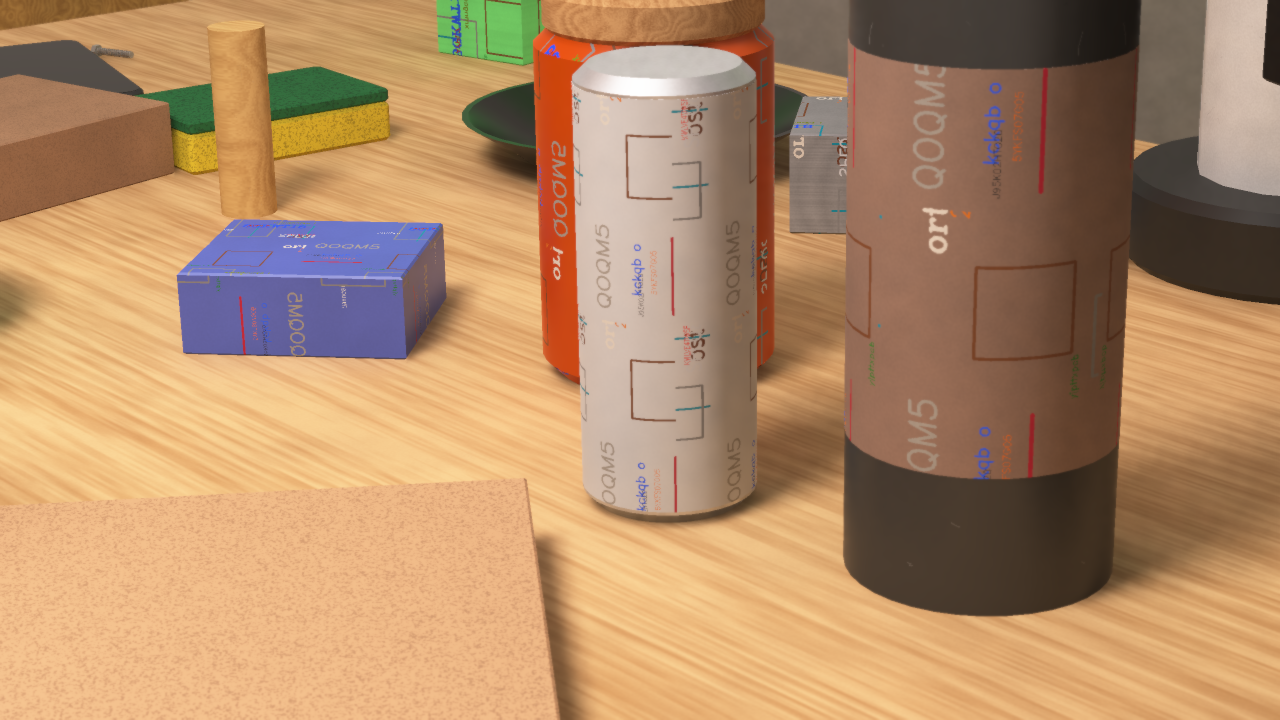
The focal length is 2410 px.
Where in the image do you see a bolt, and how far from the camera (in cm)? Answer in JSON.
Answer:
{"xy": [111, 52], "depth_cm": 135.5}

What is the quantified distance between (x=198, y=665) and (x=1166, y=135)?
3.026 metres

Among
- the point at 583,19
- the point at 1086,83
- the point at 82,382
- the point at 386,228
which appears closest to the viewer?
the point at 1086,83

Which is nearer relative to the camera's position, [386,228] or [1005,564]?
[1005,564]

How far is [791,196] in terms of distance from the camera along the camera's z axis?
3.265 feet

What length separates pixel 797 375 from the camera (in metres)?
0.836

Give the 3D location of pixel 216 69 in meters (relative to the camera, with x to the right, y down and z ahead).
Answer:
(-0.179, -0.123, 1.019)

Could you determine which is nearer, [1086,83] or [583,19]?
[1086,83]

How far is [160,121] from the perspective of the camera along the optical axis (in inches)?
43.28

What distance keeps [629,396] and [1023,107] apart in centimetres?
15.7

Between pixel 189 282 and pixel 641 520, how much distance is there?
0.747ft

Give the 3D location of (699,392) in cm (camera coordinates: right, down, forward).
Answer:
(1.7, 0.9, 69.9)

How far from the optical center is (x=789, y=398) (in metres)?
0.814

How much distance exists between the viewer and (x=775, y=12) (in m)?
3.474

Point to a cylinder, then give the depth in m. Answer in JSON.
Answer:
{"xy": [242, 119], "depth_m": 1.023}

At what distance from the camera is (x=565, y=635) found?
25.36 inches

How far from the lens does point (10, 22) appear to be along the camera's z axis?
2738mm

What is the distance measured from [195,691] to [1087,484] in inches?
9.55

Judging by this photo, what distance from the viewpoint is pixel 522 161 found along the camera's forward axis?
112.2 cm
